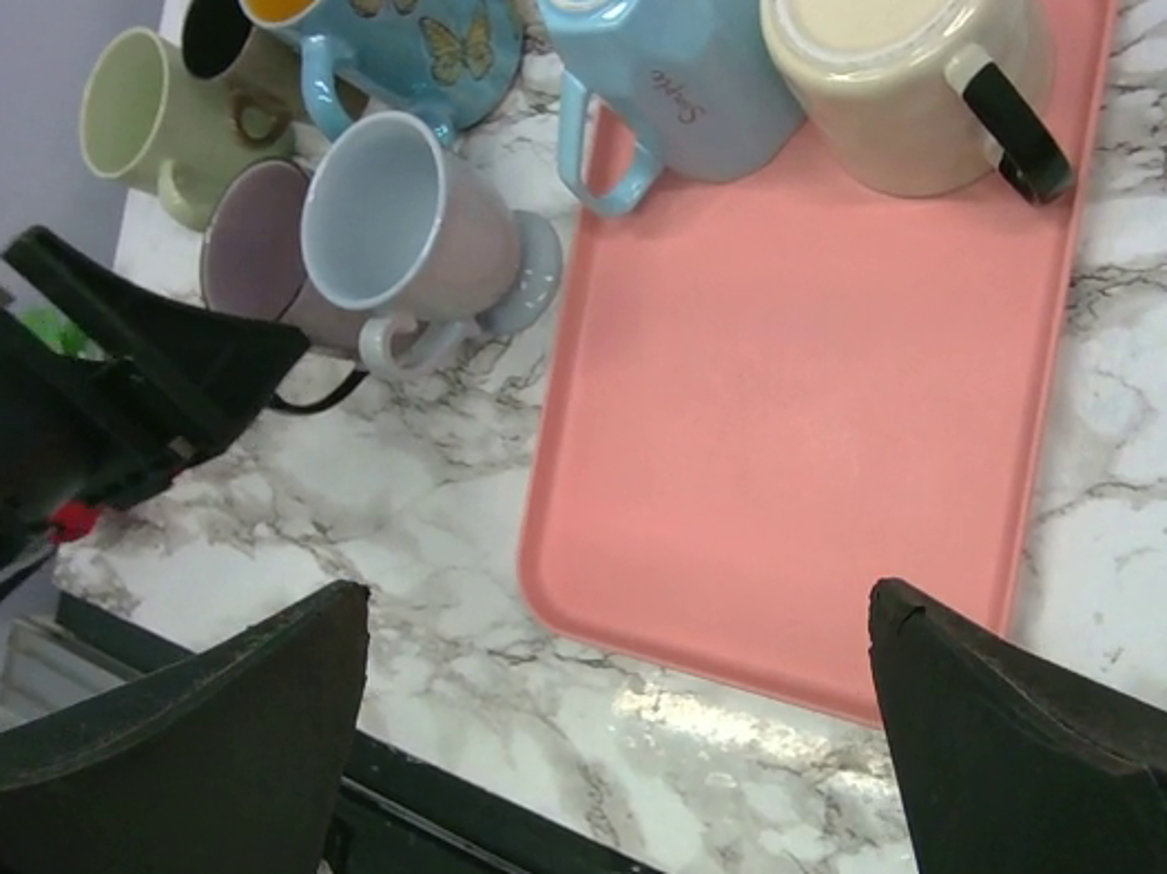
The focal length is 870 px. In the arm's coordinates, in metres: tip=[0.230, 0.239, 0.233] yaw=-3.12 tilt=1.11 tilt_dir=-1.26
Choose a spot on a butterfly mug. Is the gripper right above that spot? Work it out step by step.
Butterfly mug: at (415, 27)
Where the gripper would land: (922, 613)
Gap right in the picture ~ -0.193 m
Gap up in the picture ~ 0.272 m
Picture right, in the arm's axes = (cos(yaw), sin(yaw)) = (cos(-3.12), sin(-3.12)) = (-1.000, -0.022)
Picture up, in the arm's axes = (-sin(yaw), cos(yaw)) = (0.022, -1.000)
Move = gap right * picture right + gap up * picture up = -0.193 * (-1.000, -0.022) + 0.272 * (0.022, -1.000) = (0.199, -0.268) m
Target = tip + move = (0.230, 0.239) + (0.199, -0.268) = (0.429, -0.029) m
Distance to move = sqrt(0.199**2 + (-0.268)**2) = 0.334 m
Lined up (within 0.02 m)? 0.334 >= 0.02, so no
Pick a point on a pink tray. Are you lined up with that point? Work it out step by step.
Pink tray: at (804, 366)
Where the gripper would land: (922, 613)
Gap right in the picture ~ -0.040 m
Gap up in the picture ~ 0.103 m
Picture right, in the arm's axes = (cos(yaw), sin(yaw)) = (cos(-3.12), sin(-3.12)) = (-1.000, -0.022)
Picture up, in the arm's axes = (-sin(yaw), cos(yaw)) = (0.022, -1.000)
Move = gap right * picture right + gap up * picture up = -0.040 * (-1.000, -0.022) + 0.103 * (0.022, -1.000) = (0.042, -0.102) m
Target = tip + move = (0.230, 0.239) + (0.042, -0.102) = (0.272, 0.137) m
Distance to move = sqrt(0.042**2 + (-0.102)**2) = 0.110 m
Lined up (within 0.02 m)? 0.110 >= 0.02, so no
